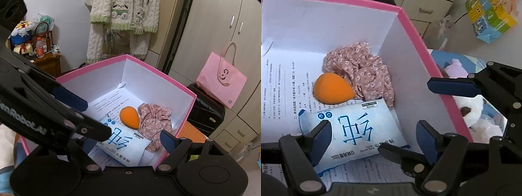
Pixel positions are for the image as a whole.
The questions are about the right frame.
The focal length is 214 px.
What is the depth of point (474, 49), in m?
1.088
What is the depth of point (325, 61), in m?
0.319
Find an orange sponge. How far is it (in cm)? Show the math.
Position in the image: (332, 89)
Opposite edges: (313, 95), (348, 82)
Apparent span = √((348 − 313)² + (95 − 82)²) = 37 px
Real span ≈ 4.9 cm
Distance from the camera = focal length × real span ÷ apparent span = 214 × 4.9 ÷ 37 = 28.3 cm
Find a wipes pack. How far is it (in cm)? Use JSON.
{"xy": [354, 130], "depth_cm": 25.4}
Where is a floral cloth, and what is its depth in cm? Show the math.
Position in the image: (362, 70)
Opposite edges: (335, 49), (394, 96)
Apparent span = √((394 − 335)² + (96 − 49)²) = 75 px
Real span ≈ 11.5 cm
Distance from the camera = focal length × real span ÷ apparent span = 214 × 11.5 ÷ 75 = 32.8 cm
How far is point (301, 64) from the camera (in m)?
0.315
